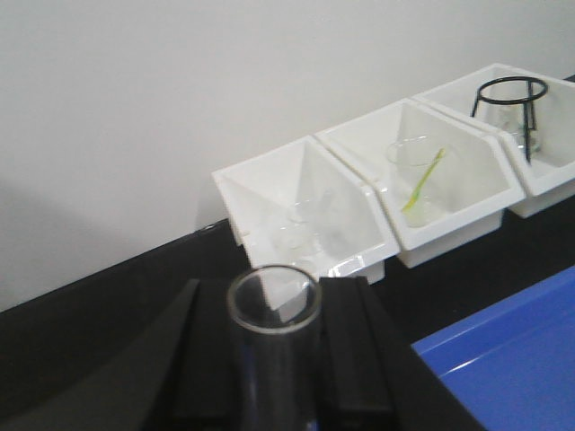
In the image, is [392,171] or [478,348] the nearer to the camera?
[478,348]

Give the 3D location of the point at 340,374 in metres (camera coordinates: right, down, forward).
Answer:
(0.011, 0.034, 0.084)

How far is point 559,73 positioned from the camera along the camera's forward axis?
0.821 metres

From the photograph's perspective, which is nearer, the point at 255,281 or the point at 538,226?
the point at 255,281

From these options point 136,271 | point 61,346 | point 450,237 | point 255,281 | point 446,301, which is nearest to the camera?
point 255,281

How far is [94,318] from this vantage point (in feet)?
2.008

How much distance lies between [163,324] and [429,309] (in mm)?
433

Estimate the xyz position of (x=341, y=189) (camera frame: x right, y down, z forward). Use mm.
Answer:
(77, -10, 548)

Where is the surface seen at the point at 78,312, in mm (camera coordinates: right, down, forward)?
(-286, 164, 630)

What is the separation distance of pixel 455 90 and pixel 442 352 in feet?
1.402

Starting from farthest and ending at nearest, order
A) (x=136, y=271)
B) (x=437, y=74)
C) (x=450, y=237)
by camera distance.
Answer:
1. (x=437, y=74)
2. (x=136, y=271)
3. (x=450, y=237)

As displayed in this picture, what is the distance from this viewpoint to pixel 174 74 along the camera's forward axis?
0.604 metres

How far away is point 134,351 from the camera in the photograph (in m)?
0.084

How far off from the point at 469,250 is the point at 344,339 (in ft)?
1.599

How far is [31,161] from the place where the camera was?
595mm

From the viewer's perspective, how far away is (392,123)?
0.670m

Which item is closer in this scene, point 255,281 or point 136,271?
point 255,281

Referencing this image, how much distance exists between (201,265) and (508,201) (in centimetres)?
40.8

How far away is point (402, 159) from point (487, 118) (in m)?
0.124

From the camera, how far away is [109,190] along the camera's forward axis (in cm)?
64.5

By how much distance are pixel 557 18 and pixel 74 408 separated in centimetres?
92.9

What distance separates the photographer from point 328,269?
0.475 metres

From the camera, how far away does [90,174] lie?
2.055ft
